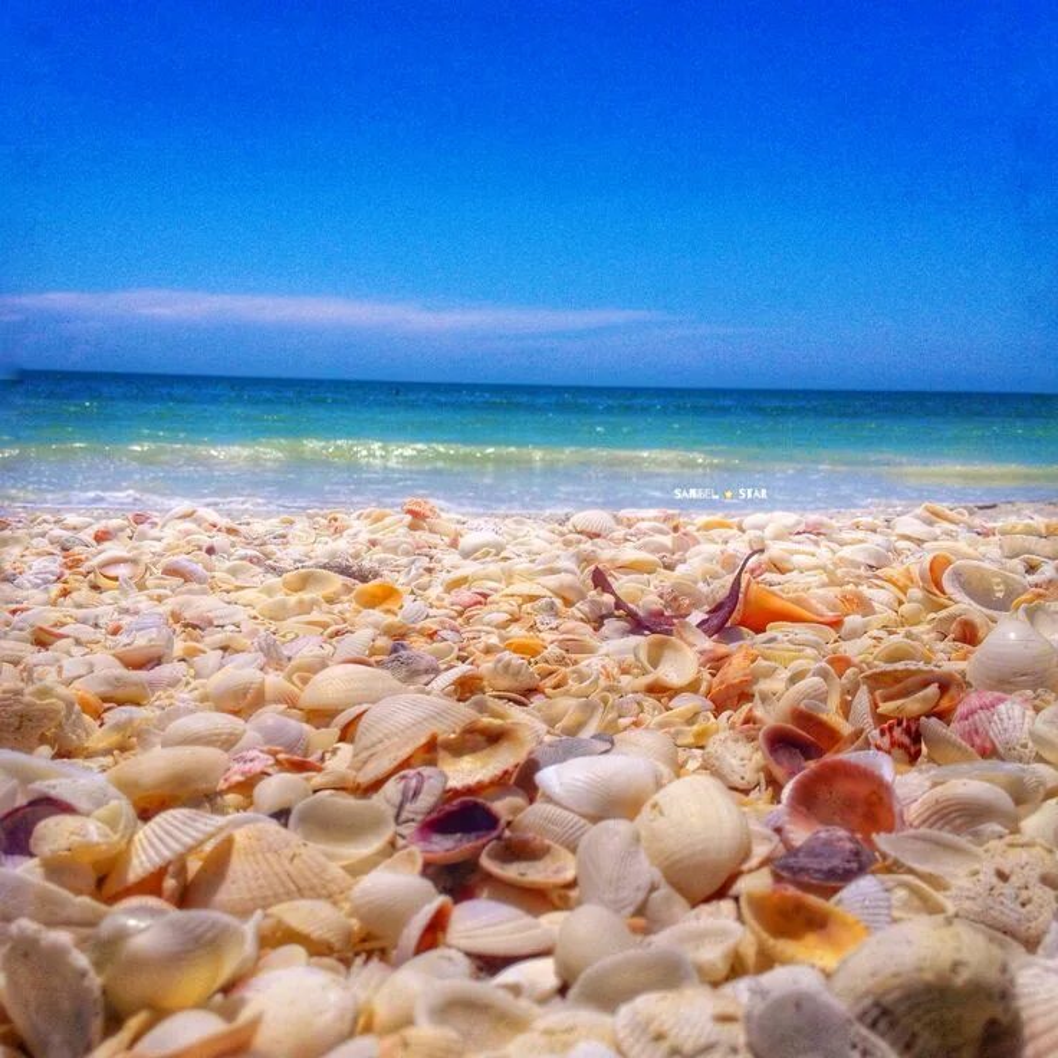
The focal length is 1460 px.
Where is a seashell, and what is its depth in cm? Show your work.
Location: (262, 871)
Edge pixels: (191, 877), (344, 871)
Apparent size = sqrt((344 - 191)^2 + (877 - 871)^2) = 153 px
Real size: about 3.3 cm
Distance from the camera = focal length * real size / apparent size = 1460 * 3.3 / 153 = 31.5 cm
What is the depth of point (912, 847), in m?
0.321
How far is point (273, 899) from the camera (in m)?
0.308
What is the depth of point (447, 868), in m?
0.322
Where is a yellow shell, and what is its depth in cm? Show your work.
Location: (801, 927)
Edge pixels: (742, 910), (858, 945)
Apparent size = sqrt((858 - 742)^2 + (945 - 910)^2) = 121 px
Real size: about 2.5 cm
Distance from the camera = focal length * real size / apparent size = 1460 * 2.5 / 121 = 30.2 cm
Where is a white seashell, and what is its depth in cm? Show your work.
Location: (693, 835)
Edge pixels: (673, 782), (715, 891)
Apparent size = sqrt((715 - 673)^2 + (891 - 782)^2) = 117 px
Real size: about 2.6 cm
Distance from the camera = focal length * real size / apparent size = 1460 * 2.6 / 117 = 32.4 cm
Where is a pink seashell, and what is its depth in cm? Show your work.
Location: (978, 719)
Edge pixels: (972, 748), (983, 690)
Apparent size = sqrt((983 - 972)^2 + (748 - 690)^2) = 59 px
Real size: about 1.6 cm
Distance from the camera = focal length * real size / apparent size = 1460 * 1.6 / 59 = 39.6 cm
